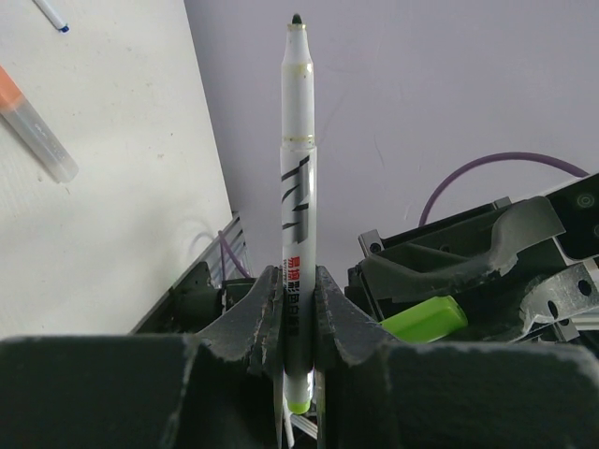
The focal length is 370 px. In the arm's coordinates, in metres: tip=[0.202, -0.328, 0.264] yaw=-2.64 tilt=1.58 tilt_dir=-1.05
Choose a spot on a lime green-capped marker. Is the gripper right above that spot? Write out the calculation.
Lime green-capped marker: at (437, 317)
Going straight down, the gripper lands at: (300, 272)
Offset right in the image ≈ -0.013 m (measured in the arm's xy plane; from this camera angle, the point appears right of the landing spot)
Offset up in the image ≈ -0.030 m
Image right, in the arm's axes = (cos(yaw), sin(yaw)) = (cos(-2.64), sin(-2.64)) = (-0.877, -0.481)
Image up, in the arm's axes = (-sin(yaw), cos(yaw)) = (0.481, -0.877)
Move = offset right * image right + offset up * image up = -0.013 * (-0.877, -0.481) + (-0.030) * (0.481, -0.877) = (-0.003, 0.033) m
New position = tip + move = (0.202, -0.328) + (-0.003, 0.033) = (0.199, -0.295) m
Length of the move = sqrt((-0.003)^2 + 0.033^2) = 0.033 m
Lined up (within 0.02 m)? 0.033 >= 0.02, so no
